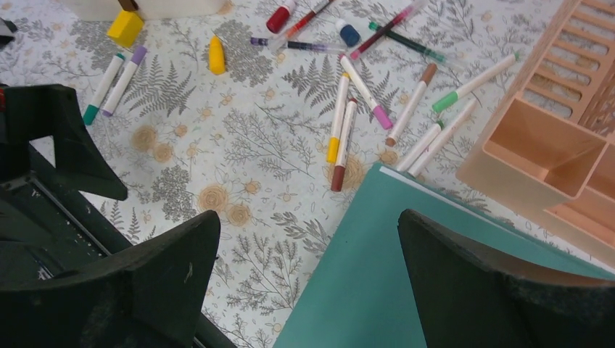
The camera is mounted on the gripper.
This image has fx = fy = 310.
Give me the fingertip distance to the yellow bottle near x=216, y=52. Round it. Spell it out. Answer: thirty-eight centimetres
